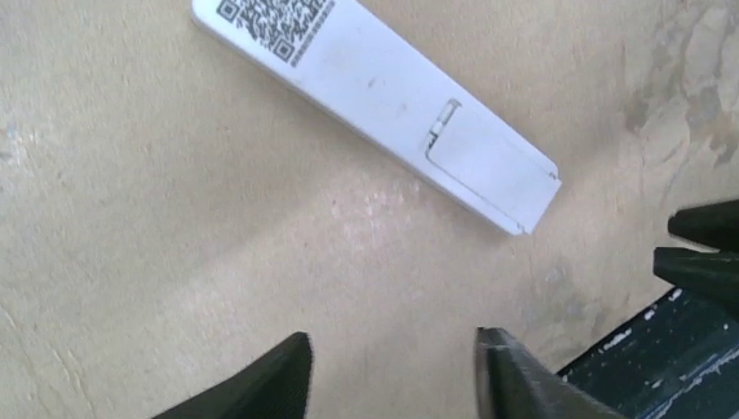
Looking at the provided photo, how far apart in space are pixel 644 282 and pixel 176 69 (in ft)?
0.814

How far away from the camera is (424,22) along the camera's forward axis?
0.219 meters

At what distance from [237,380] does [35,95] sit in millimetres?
131

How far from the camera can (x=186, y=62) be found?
0.645 feet

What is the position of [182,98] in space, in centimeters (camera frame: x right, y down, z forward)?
(-6.3, -3.7, 19.9)

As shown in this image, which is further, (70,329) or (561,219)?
(561,219)

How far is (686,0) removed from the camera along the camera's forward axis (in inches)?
10.05

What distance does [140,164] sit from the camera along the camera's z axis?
0.199 meters

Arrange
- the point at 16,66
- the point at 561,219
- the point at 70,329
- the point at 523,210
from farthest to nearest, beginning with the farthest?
1. the point at 561,219
2. the point at 523,210
3. the point at 70,329
4. the point at 16,66

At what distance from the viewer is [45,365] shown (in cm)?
20.3

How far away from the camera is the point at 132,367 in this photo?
0.698 ft

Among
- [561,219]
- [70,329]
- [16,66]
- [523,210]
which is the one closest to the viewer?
[16,66]

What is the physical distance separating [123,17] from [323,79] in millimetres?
65

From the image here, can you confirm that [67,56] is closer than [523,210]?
Yes

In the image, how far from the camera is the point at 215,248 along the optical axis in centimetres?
21.3

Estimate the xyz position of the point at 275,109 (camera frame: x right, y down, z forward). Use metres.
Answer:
(-0.033, -0.036, 0.209)

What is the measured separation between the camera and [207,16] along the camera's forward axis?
17.8cm

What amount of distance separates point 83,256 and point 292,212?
0.072 m

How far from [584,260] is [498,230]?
57mm

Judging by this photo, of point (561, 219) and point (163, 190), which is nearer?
point (163, 190)

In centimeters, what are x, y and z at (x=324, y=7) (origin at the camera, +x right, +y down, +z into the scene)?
(-1.4, -6.5, 18.7)

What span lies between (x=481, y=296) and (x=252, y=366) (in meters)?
0.160

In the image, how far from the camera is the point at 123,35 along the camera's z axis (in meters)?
0.190
